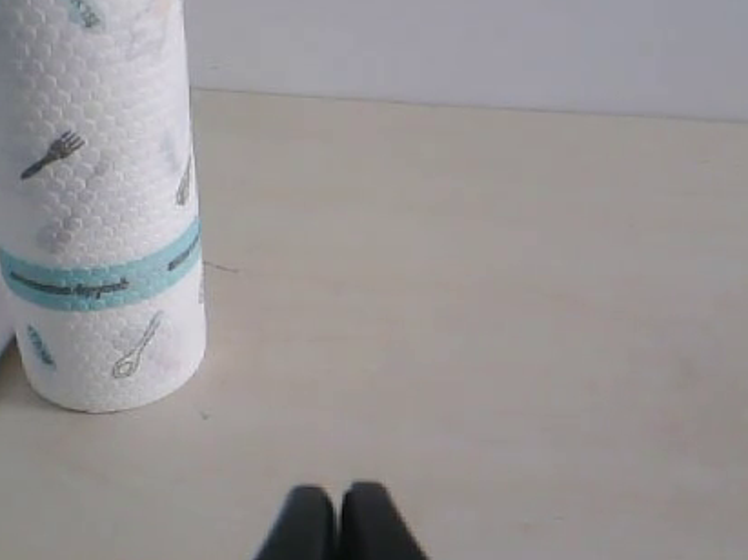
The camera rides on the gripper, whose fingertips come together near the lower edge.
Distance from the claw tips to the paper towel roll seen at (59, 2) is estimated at 9 inches.
